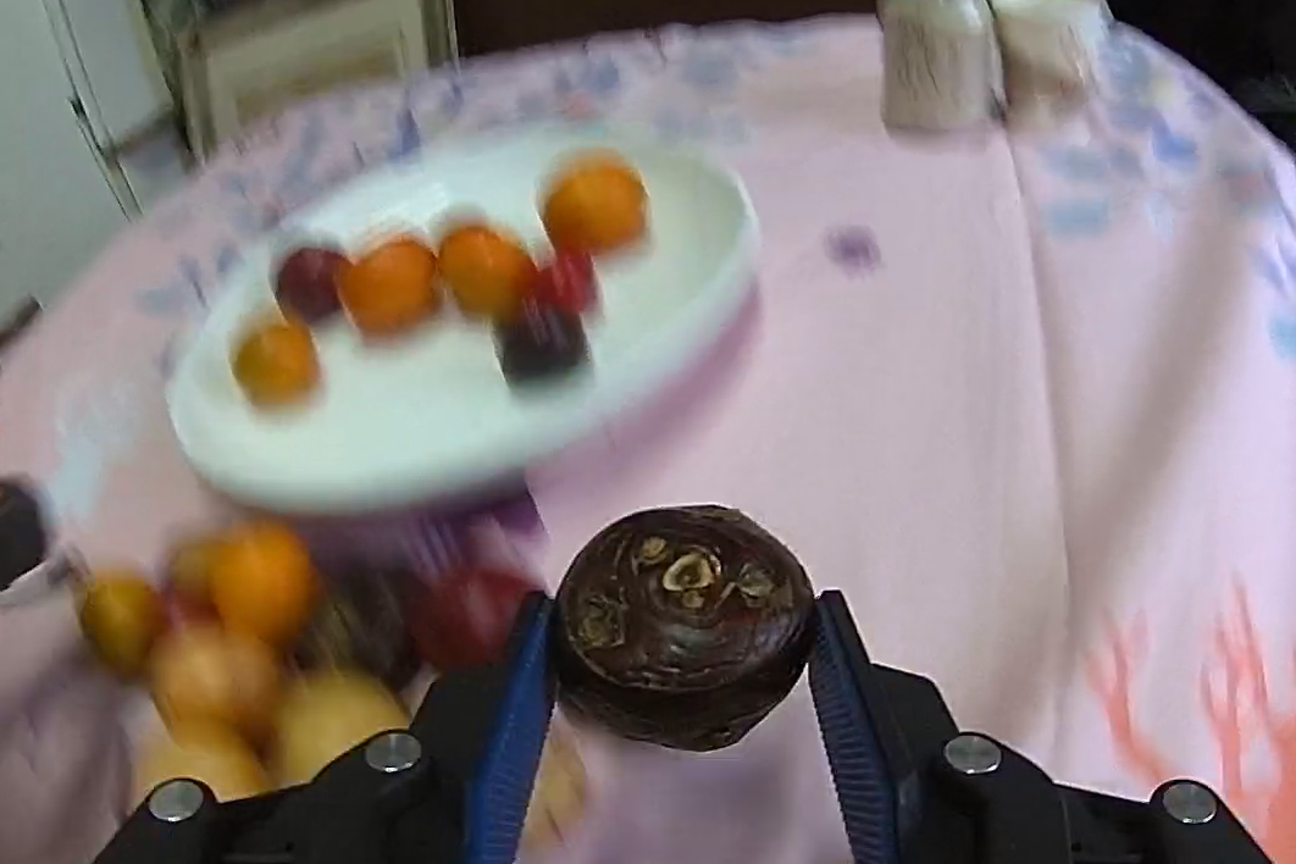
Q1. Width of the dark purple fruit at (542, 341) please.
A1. Roughly 31 mm.

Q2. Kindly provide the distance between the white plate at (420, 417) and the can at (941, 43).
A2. Around 320 mm, point to point.

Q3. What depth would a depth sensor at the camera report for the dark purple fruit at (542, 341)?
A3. Around 254 mm.

